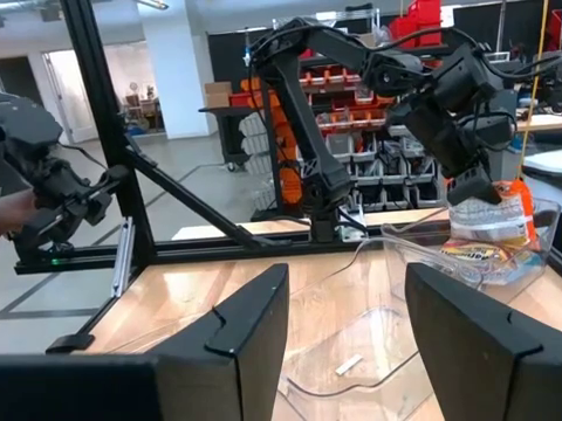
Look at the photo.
* **the point at (197, 22) depth:** 17 ft
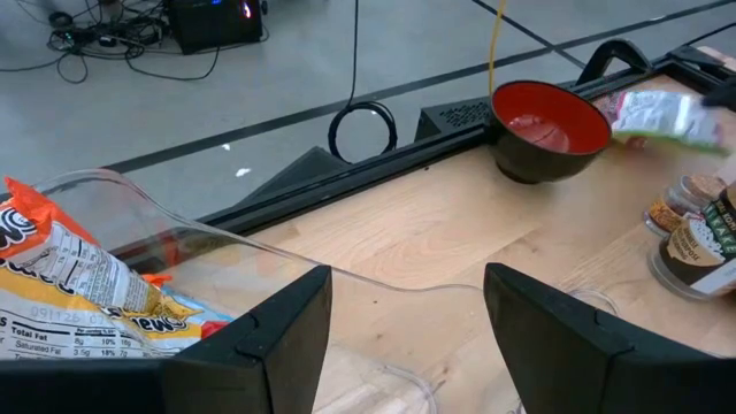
* **the point at (86, 22) depth:** 7 ft
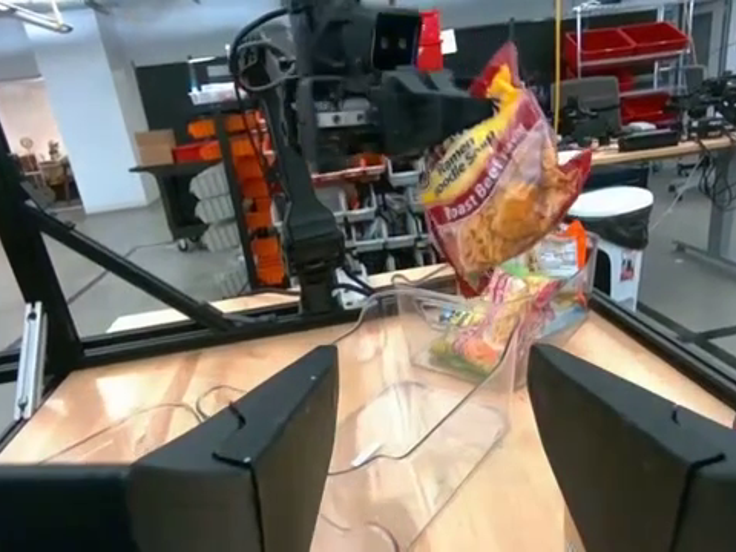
* **the point at (729, 161) depth:** 9 ft
